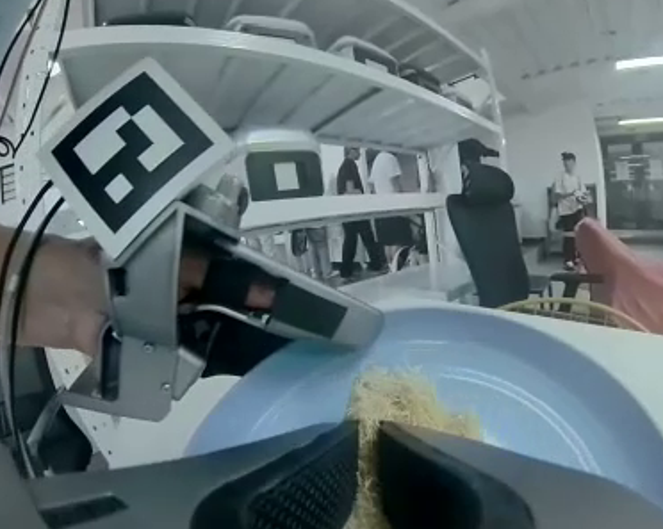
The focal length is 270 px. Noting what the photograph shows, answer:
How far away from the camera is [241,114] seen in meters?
0.978

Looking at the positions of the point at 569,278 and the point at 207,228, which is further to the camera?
the point at 569,278

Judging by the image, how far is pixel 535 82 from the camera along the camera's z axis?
9.387ft

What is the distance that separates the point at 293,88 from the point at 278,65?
6.18 inches

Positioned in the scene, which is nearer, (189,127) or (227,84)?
(189,127)

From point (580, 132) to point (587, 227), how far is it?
13.681 feet

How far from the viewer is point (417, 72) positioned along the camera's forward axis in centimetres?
107.8

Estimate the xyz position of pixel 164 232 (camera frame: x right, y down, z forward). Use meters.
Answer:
(-0.063, -0.013, 0.096)

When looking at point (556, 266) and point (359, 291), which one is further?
point (556, 266)

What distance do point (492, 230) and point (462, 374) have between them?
101.0 centimetres

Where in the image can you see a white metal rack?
(293, 0)

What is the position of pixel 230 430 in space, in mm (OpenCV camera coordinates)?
(-67, 103, 151)

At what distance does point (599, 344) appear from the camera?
0.235 meters

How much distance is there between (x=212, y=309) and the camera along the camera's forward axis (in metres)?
0.126

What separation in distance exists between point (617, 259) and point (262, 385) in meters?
1.383

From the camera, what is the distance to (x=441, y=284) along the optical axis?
125.2 cm

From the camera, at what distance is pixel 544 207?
12.665 ft

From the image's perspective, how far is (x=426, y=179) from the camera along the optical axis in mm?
1846
